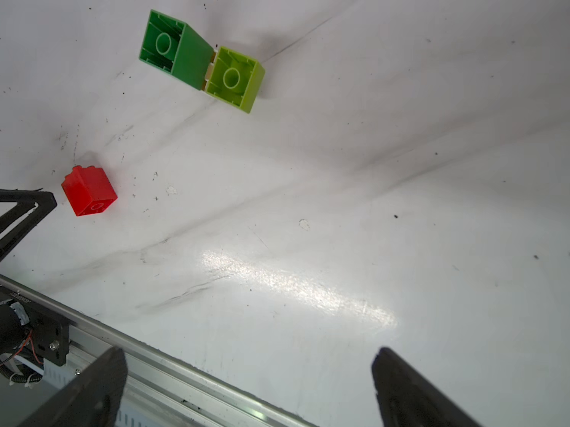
From this photo, how wide is the lime green brick at x=237, y=75?
1: 3.6 centimetres 2: 7.2 centimetres
1
Depth reading at the lime green brick at x=237, y=75?
1: 32.1 centimetres 2: 19.0 centimetres 3: 54.2 centimetres
2
